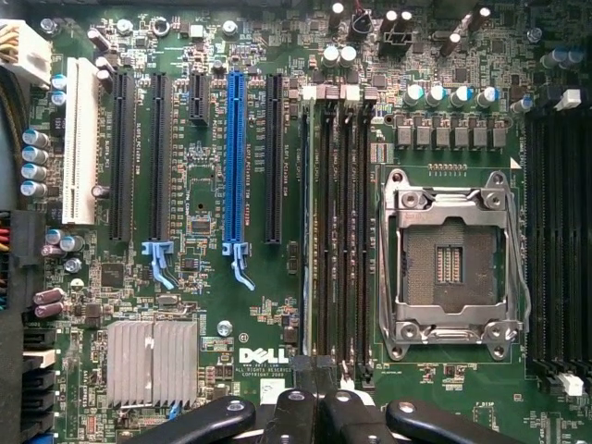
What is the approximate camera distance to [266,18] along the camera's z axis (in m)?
0.202

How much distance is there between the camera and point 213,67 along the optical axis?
0.199m

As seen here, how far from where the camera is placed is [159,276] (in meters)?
0.182

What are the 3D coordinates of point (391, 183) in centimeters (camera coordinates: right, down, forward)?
(5.3, -2.3, 19.9)

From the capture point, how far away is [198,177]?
0.199 metres

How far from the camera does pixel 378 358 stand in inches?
7.75

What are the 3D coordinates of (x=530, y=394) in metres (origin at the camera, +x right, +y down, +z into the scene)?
(0.129, 0.092, 0.198)

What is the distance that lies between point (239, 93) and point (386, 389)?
0.582 ft

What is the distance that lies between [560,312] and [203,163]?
8.29 inches

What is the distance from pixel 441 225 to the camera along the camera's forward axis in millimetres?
196

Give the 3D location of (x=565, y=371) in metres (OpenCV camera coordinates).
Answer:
(0.140, 0.075, 0.186)

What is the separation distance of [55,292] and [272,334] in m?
0.118

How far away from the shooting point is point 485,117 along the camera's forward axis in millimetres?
202

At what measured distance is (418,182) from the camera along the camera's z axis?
20.0 cm

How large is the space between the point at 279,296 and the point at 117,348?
8.7 cm

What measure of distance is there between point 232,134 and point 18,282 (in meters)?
0.129

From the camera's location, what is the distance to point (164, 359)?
18.7 cm

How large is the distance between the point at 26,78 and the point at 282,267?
0.169m
